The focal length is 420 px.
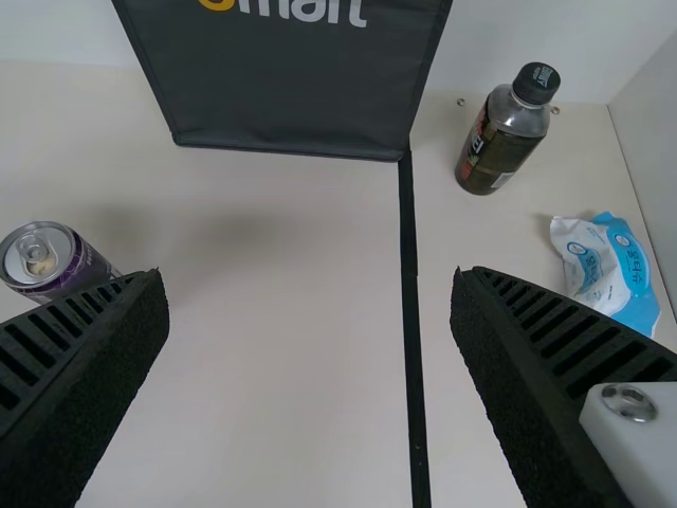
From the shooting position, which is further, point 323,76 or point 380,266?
point 380,266

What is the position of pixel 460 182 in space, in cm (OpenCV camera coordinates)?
(15.3, -9.0, 52.5)

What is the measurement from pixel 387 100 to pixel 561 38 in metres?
0.265

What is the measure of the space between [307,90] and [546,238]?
33.5 centimetres

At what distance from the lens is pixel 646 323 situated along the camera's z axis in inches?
17.22

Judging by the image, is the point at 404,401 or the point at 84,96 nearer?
the point at 404,401

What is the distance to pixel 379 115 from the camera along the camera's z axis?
474 millimetres

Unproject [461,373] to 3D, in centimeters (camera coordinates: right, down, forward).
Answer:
(12.8, 12.4, 43.2)

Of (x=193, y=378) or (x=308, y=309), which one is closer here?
(x=193, y=378)

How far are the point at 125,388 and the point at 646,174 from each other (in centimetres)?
64.1

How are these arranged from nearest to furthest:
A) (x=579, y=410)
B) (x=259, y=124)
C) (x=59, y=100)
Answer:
(x=579, y=410) → (x=259, y=124) → (x=59, y=100)

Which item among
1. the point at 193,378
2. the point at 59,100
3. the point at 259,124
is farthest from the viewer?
the point at 59,100

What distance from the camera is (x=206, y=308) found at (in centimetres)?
44.1

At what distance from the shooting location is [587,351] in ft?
0.257

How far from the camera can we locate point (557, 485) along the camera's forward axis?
62 millimetres

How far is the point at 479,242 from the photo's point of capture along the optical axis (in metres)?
0.499

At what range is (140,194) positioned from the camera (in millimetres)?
493

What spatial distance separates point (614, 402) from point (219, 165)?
0.512 metres

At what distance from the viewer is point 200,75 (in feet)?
1.409

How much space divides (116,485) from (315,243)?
0.985 feet

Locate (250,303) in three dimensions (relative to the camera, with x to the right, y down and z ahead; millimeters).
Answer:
(-96, 53, 446)

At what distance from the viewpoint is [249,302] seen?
17.60 inches

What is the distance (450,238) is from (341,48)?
244mm
